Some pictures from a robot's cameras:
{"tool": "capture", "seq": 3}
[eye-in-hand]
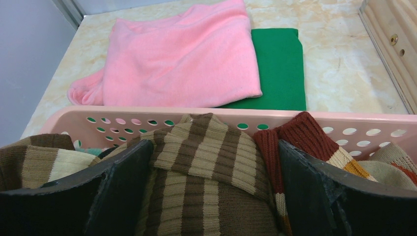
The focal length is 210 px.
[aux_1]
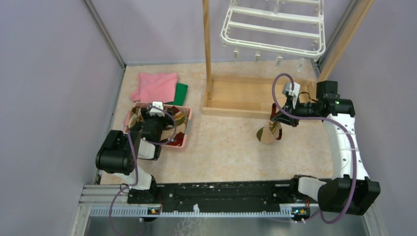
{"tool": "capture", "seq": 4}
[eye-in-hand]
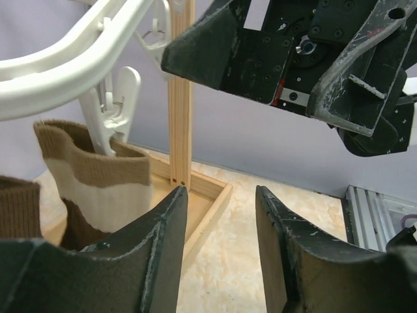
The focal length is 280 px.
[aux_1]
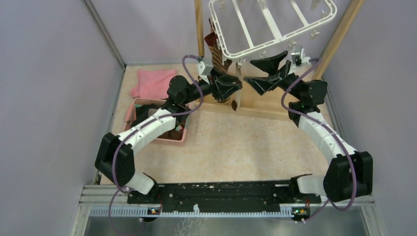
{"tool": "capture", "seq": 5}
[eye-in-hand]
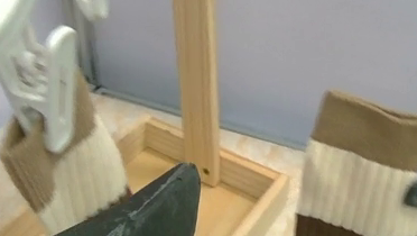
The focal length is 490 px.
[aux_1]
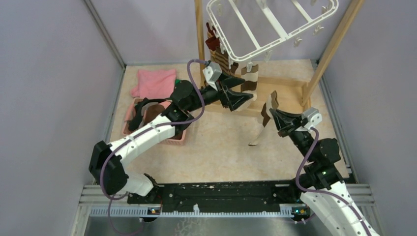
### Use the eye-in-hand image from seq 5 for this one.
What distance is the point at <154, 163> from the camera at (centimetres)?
70

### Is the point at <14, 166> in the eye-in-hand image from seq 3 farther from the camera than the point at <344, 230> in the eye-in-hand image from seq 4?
Nope

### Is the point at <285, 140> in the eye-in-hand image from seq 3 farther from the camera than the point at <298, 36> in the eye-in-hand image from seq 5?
Nope

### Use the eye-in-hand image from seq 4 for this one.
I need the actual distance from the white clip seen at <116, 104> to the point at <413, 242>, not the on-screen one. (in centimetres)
49

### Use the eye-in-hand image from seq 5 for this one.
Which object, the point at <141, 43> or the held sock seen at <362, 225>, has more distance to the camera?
point at <141, 43>

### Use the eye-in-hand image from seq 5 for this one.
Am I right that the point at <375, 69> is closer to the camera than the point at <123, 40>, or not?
Yep

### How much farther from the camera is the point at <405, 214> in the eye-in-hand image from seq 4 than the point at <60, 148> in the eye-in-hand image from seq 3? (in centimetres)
52

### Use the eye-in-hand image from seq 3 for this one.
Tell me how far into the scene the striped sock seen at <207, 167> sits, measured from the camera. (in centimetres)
12

